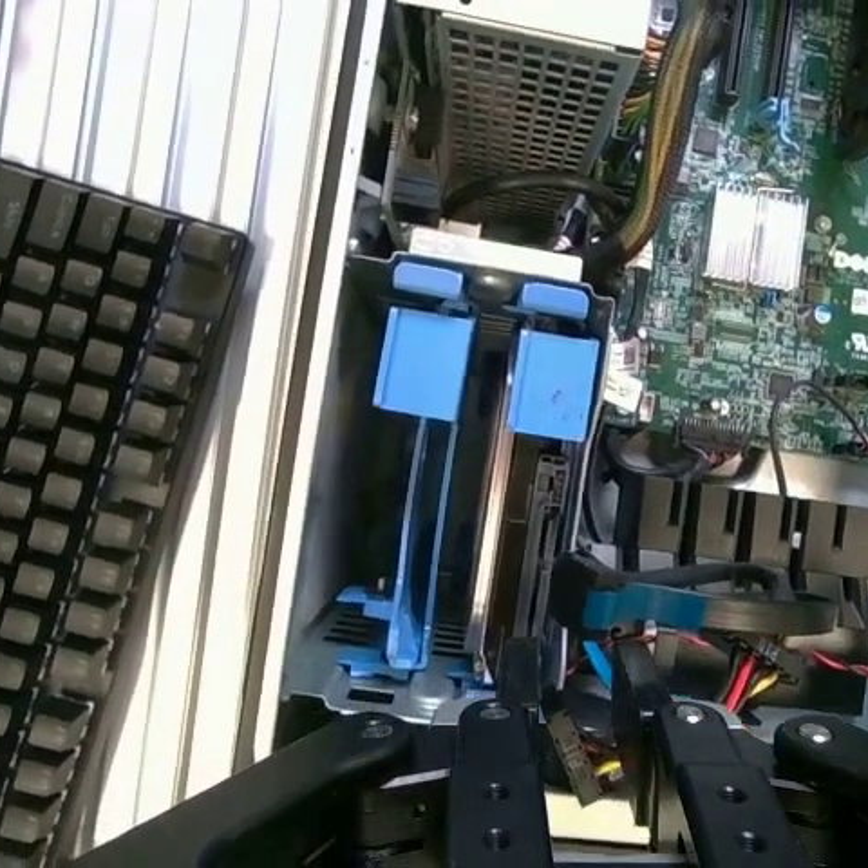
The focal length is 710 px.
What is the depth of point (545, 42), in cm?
17.8
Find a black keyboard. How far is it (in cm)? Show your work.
Position in the image: (93, 299)
Edges: (97, 190), (97, 762)
Size in pixels = 762 - 190 = 572 px
Physical size: about 24.8 cm
Distance from the camera = focal length * physical size / size in pixels = 710 * 24.8 / 572 = 30.8 cm
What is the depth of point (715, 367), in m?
0.329
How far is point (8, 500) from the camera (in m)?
0.291
